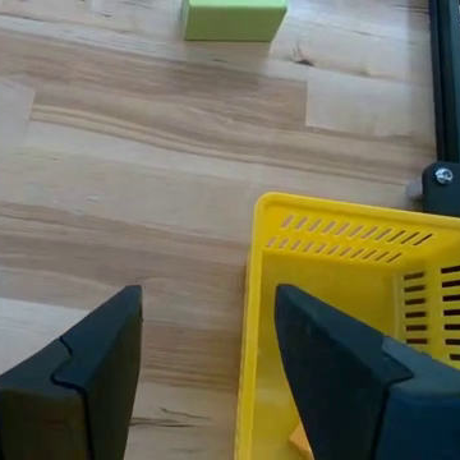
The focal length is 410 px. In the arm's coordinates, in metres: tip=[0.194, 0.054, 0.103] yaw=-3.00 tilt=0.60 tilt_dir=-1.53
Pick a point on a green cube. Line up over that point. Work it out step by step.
Green cube: at (219, 19)
Going straight down, the gripper lands at: (178, 316)
Gap right in the picture ≈ 0.024 m
Gap up in the picture ≈ 0.181 m
Picture right, in the arm's axes = (cos(yaw), sin(yaw)) = (cos(-3.00), sin(-3.00)) = (-0.990, -0.141)
Picture up, in the arm's axes = (-sin(yaw), cos(yaw)) = (0.141, -0.990)
Move = gap right · picture right + gap up · picture up = 0.024 · (-0.990, -0.141) + 0.181 · (0.141, -0.990) = (0.002, -0.183) m
Target = tip + move = (0.194, 0.054) + (0.002, -0.183) = (0.196, -0.129) m
Length of the move = √(0.002² + (-0.183)²) = 0.183 m
Lined up before moving (within 0.02 m)? 0.183 ≥ 0.02, so no
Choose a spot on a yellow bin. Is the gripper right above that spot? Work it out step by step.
Yellow bin: at (394, 263)
Going straight down, the gripper lands at: (178, 316)
Gap right in the picture ≈ 0.122 m
Gap up in the picture ≈ 0.029 m
Picture right, in the arm's axes = (cos(yaw), sin(yaw)) = (cos(-3.00), sin(-3.00)) = (-0.990, -0.141)
Picture up, in the arm's axes = (-sin(yaw), cos(yaw)) = (0.141, -0.990)
Move = gap right · picture right + gap up · picture up = 0.122 · (-0.990, -0.141) + 0.029 · (0.141, -0.990) = (-0.117, -0.046) m
Target = tip + move = (0.194, 0.054) + (-0.117, -0.046) = (0.077, 0.008) m
Length of the move = √((-0.117)² + (-0.046)²) = 0.126 m
Lined up (within 0.02 m)? 0.126 ≥ 0.02, so no
